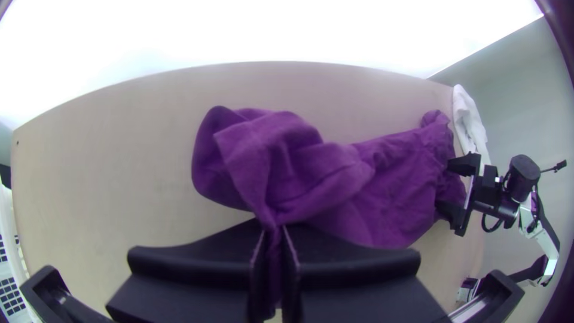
Identify whichever of the surface at column 119, row 148 and the surface at column 295, row 97 lies farther from the camera.
surface at column 295, row 97
What's the camera depth reading for the surface at column 238, row 171? [cm] Digits only.
9.3
I need to know if the surface at column 118, row 70 is closer than 17 cm to the camera. True or false?
false
I want to know how far the surface at column 204, row 34 is from the camera. [cm] Digits only.
41.6
